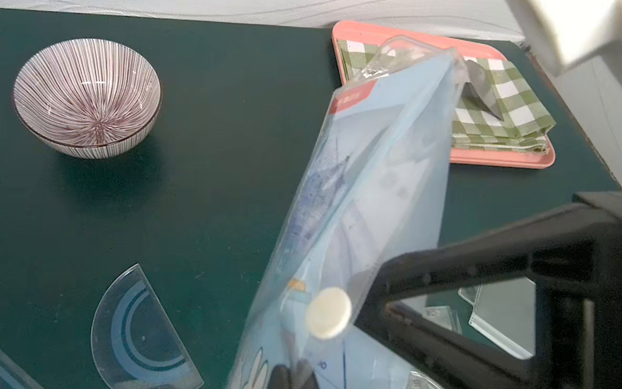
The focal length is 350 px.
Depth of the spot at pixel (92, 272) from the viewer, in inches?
10.9 inches
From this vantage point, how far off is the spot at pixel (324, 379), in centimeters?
8.7 centimeters
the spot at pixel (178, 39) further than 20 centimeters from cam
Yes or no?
yes
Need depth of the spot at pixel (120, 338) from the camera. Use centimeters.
26.2 centimeters
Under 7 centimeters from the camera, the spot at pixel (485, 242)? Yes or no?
no
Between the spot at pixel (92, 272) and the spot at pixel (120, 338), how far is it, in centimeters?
5.6 centimeters
